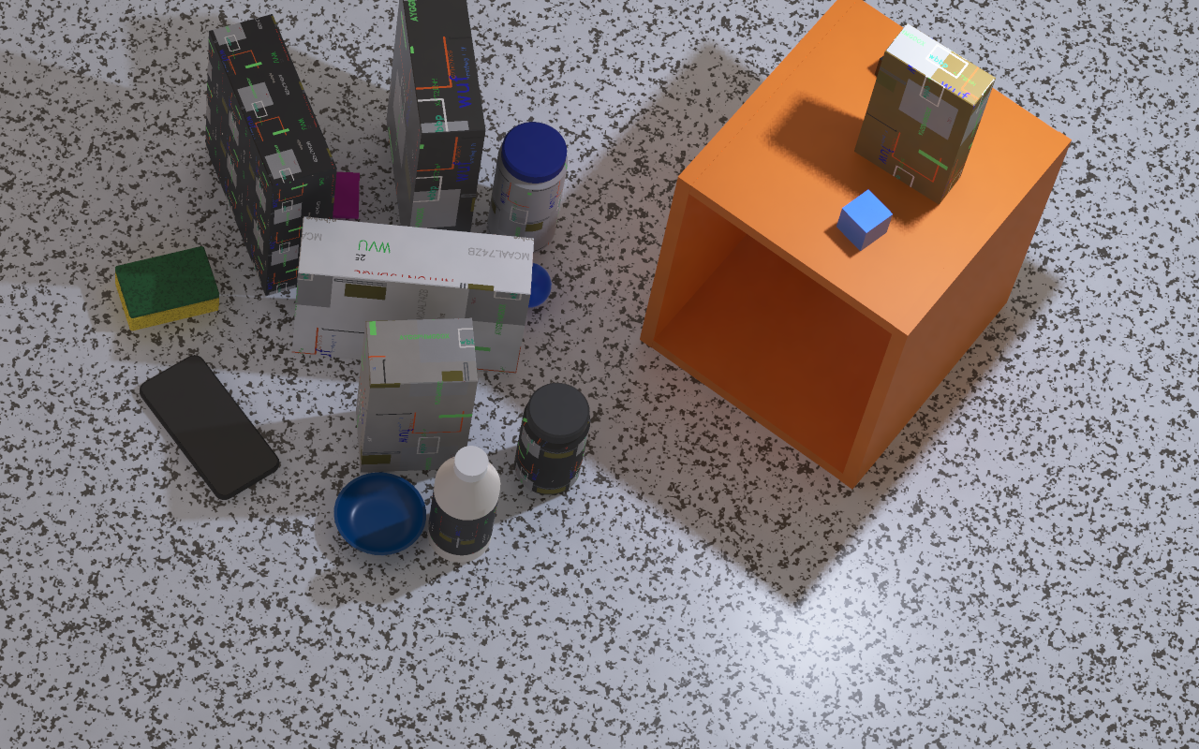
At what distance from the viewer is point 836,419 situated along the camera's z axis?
3642mm

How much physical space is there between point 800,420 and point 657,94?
0.386 meters

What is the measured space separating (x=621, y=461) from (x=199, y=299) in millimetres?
420

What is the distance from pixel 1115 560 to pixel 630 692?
18.91 inches

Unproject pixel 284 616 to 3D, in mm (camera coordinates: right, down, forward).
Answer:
(-284, 218, 3501)

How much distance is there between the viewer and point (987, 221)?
11.256 ft

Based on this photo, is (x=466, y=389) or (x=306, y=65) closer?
(x=466, y=389)

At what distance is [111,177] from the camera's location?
3.701 metres

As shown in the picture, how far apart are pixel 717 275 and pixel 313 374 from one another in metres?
0.399

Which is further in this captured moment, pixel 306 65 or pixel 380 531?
pixel 306 65

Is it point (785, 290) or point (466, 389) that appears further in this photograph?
point (785, 290)

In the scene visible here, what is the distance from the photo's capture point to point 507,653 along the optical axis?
3.507 meters

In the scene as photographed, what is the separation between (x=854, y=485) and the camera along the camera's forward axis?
3.621 metres

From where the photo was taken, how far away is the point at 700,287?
3.695 metres

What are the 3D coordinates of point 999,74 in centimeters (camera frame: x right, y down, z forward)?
(39.7, -29.9, 386.6)

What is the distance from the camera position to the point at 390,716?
3.466 meters

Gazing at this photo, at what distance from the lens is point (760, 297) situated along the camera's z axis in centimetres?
369.7

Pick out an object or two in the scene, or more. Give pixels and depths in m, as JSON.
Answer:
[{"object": "box", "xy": [435, 115], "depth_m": 3.499}]
